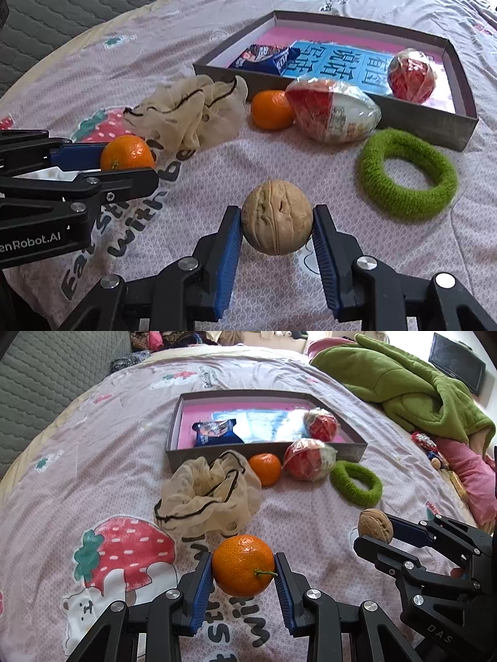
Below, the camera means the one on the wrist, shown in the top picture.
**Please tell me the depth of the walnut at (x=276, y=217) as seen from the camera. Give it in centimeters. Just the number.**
10.6

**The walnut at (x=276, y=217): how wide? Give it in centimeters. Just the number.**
3.0

